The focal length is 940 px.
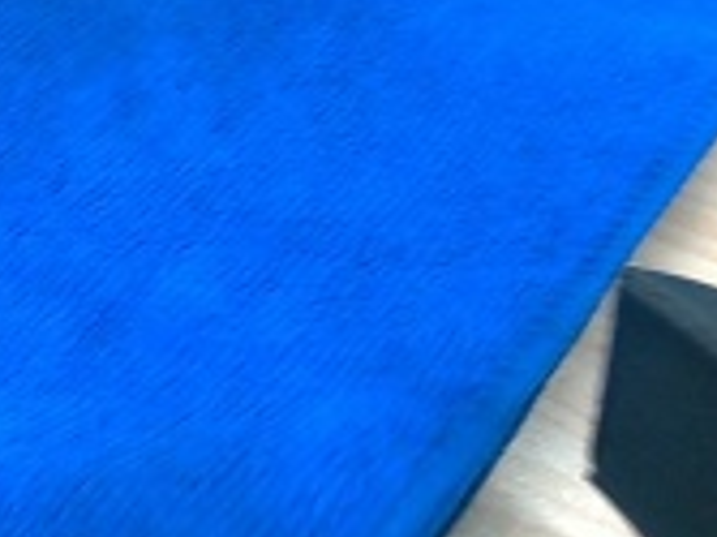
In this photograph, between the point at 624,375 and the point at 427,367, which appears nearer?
the point at 624,375

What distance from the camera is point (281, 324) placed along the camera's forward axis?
14.0 centimetres

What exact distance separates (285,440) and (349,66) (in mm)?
72

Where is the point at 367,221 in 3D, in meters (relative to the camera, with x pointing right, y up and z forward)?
(0.001, 0.008, 0.151)

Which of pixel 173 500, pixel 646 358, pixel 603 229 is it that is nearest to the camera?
pixel 646 358

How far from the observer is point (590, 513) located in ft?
0.444

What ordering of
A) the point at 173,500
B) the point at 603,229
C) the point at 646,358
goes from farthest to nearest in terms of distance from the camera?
the point at 603,229 → the point at 173,500 → the point at 646,358

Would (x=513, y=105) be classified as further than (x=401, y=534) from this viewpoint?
Yes

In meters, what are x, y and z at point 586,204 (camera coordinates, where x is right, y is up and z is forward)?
(0.035, 0.010, 0.156)

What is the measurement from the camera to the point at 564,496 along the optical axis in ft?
0.447

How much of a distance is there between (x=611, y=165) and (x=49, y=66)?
0.327ft

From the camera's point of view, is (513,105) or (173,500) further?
(513,105)

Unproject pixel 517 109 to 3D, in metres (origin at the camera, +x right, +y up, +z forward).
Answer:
(0.026, 0.027, 0.166)

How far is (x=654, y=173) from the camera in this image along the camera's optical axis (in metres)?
0.160

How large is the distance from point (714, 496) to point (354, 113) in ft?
0.320

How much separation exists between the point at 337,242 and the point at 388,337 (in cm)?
1.8

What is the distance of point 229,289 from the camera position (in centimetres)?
14.3

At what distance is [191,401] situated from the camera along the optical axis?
13.2 cm

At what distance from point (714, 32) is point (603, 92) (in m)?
0.026

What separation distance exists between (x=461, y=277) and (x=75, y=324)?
0.059 metres

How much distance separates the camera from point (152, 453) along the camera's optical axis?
12.7cm

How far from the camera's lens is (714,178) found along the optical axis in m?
0.167

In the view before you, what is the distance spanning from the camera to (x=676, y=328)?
85mm
